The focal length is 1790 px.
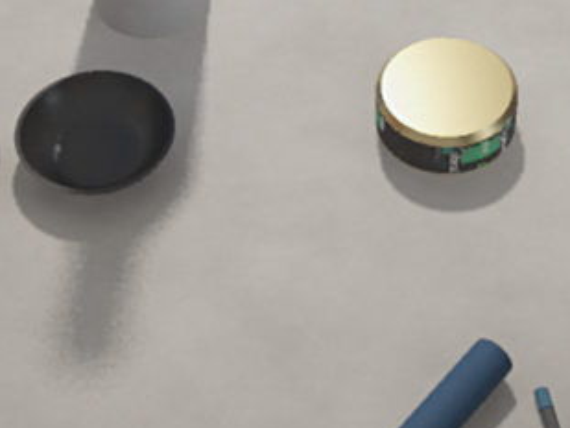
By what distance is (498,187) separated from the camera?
106.0 centimetres

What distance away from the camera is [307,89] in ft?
3.649

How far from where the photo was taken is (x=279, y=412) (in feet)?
3.186

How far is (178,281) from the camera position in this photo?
3.370 feet

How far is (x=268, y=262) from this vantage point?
1.032m
